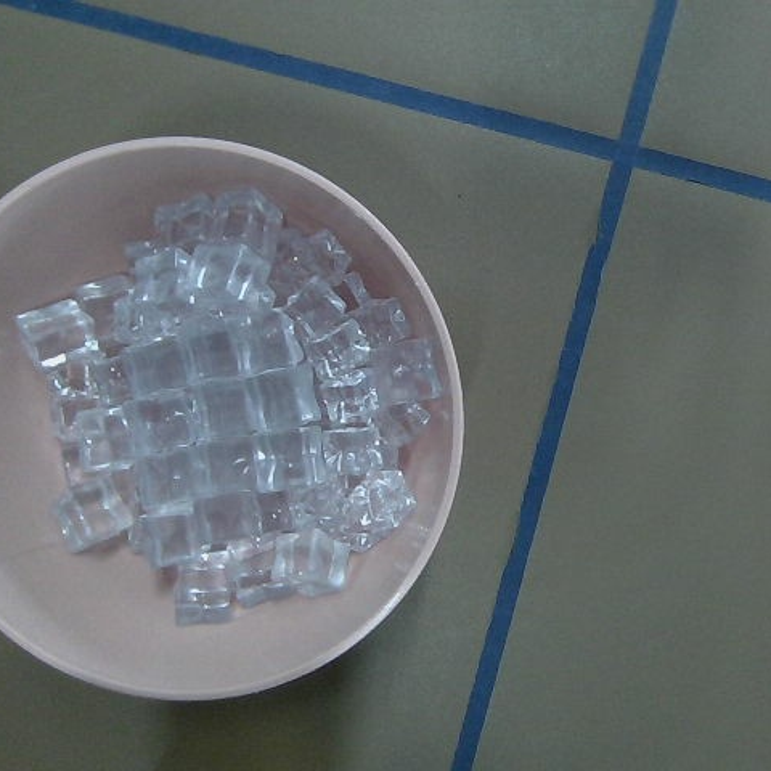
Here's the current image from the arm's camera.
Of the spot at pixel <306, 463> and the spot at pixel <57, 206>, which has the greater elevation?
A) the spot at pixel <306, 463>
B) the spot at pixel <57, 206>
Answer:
B
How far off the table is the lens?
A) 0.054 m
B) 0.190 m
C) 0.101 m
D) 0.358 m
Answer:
D
